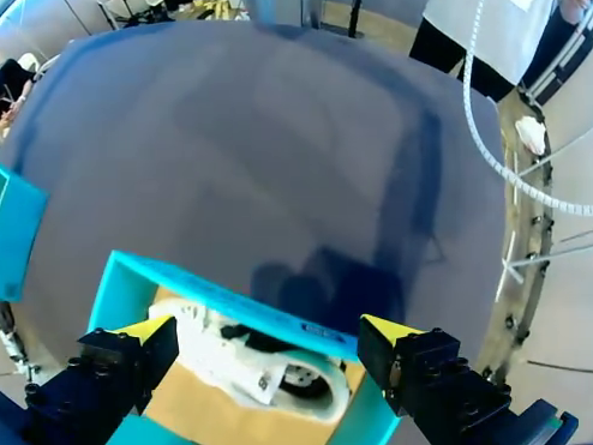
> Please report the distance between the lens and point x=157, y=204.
0.397 m
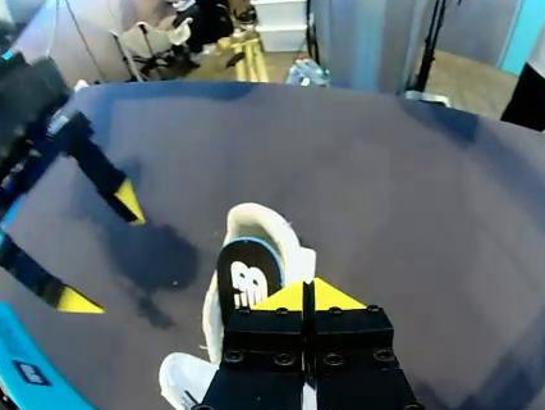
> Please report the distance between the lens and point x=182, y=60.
2.067 m
